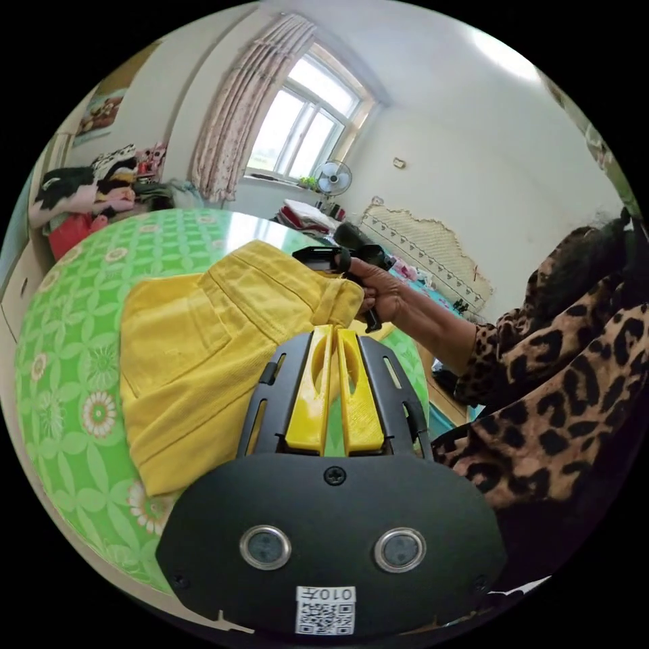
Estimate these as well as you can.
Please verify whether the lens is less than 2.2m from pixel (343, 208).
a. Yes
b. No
b. No
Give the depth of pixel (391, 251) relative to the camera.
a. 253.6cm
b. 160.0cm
a. 253.6cm
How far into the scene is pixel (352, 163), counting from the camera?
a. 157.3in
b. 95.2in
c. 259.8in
b. 95.2in
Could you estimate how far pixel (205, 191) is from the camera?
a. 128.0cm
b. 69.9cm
a. 128.0cm
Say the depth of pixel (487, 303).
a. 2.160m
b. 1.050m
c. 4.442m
a. 2.160m
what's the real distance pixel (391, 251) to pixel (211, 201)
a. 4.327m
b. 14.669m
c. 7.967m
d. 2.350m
d. 2.350m
